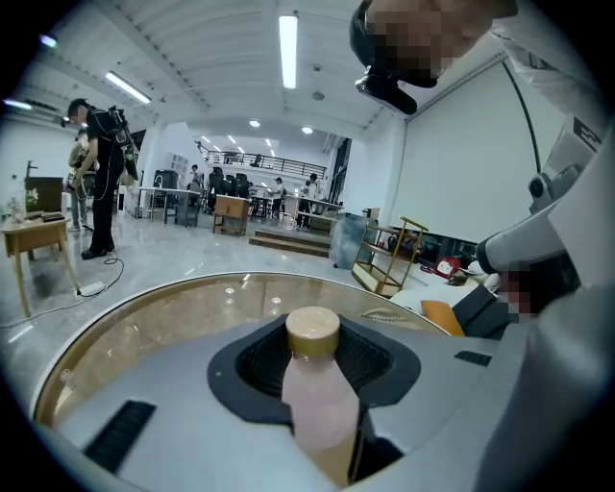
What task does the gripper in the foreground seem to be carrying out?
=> Gripping a capped bottle
How far away from the viewer does point (205, 197) sit, in meters?
=> 3.15
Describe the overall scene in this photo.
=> A fisheye view shows a gripper around a bottle with a pale cap, above a round table in a large white room. Several people stand in the background among desks and chairs, and a person leans in at the upper right. A gold-framed cart and an orange cushion-like item are on the right side.
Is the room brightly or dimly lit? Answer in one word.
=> Brightly
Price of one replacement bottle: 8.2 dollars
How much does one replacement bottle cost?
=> One replacement bottle costs 8.2 dollars.
